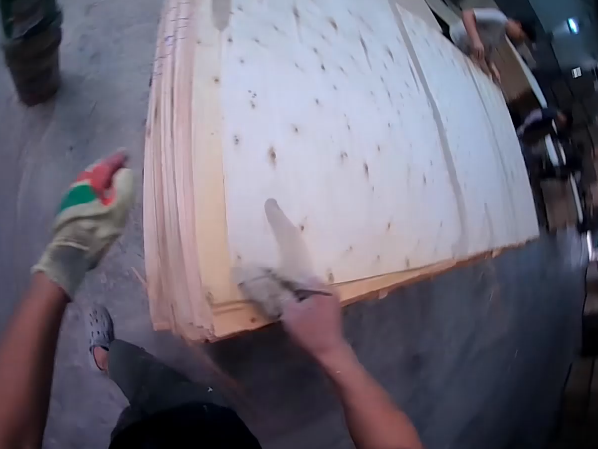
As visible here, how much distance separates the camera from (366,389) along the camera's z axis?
0.35m

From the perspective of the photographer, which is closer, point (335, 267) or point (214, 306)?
point (214, 306)

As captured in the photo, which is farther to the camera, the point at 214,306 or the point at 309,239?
the point at 309,239

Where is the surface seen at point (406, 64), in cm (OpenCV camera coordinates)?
(38.9, -59.9, 97.4)

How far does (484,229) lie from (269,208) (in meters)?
0.97

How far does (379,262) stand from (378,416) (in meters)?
0.39

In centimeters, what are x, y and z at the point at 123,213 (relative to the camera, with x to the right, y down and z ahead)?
(-21.8, -1.7, 33.5)

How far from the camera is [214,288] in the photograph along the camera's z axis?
0.45 m

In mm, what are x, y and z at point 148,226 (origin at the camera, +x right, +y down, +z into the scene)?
(-424, 1, 785)

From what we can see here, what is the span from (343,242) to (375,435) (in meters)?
0.38

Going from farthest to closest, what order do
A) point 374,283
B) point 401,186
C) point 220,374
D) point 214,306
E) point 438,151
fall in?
point 220,374 → point 438,151 → point 401,186 → point 374,283 → point 214,306

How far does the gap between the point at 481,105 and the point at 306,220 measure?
1.49 metres

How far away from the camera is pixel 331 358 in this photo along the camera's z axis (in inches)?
14.65

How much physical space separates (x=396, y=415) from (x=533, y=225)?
2053 millimetres

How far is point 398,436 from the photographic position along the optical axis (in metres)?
0.32

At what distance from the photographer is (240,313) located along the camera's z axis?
0.47 metres

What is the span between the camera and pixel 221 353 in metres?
1.23

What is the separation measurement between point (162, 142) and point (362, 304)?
1.45 meters

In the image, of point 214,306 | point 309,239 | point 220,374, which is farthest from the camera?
point 220,374

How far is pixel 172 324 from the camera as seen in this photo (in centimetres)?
74.5

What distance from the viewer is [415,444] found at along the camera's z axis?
327 millimetres

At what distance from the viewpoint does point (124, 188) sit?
33.7 centimetres

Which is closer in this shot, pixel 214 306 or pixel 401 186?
pixel 214 306
